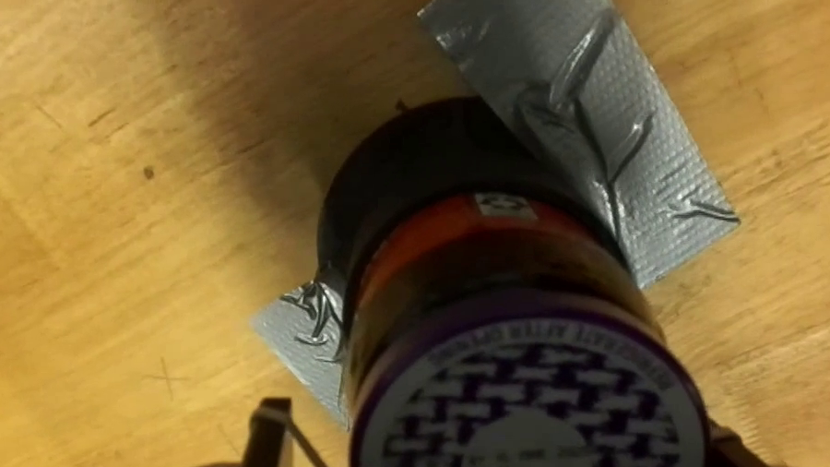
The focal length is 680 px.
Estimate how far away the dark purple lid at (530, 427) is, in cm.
12.7
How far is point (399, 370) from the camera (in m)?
0.127
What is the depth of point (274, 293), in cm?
26.1
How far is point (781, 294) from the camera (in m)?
0.244
